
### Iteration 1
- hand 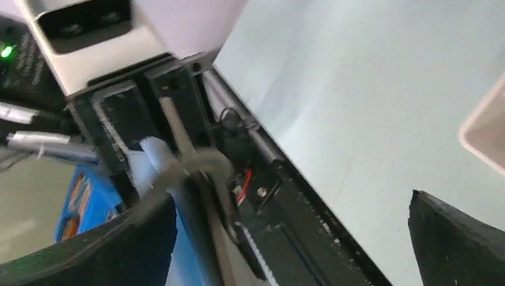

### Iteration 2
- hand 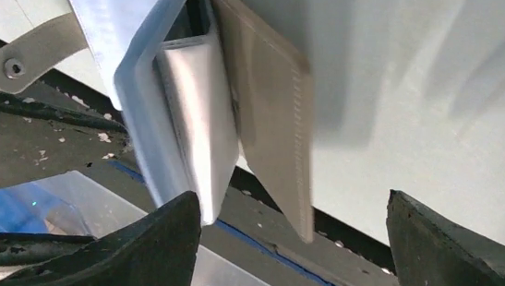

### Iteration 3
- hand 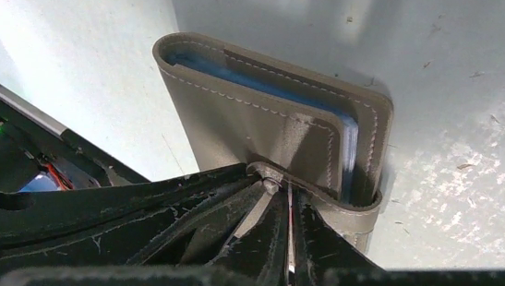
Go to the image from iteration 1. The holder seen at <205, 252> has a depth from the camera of 13 cm.
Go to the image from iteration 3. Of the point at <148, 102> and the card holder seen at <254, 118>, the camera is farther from the point at <148, 102>.
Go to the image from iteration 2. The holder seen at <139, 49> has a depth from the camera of 13 cm.
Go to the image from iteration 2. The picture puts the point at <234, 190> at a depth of 26 cm.
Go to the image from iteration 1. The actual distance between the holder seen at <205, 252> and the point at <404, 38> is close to 45 cm.
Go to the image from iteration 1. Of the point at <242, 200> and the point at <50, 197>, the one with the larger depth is the point at <50, 197>.
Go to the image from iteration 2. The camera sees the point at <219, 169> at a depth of 16 cm.
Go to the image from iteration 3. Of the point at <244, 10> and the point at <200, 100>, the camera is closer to the point at <244, 10>.
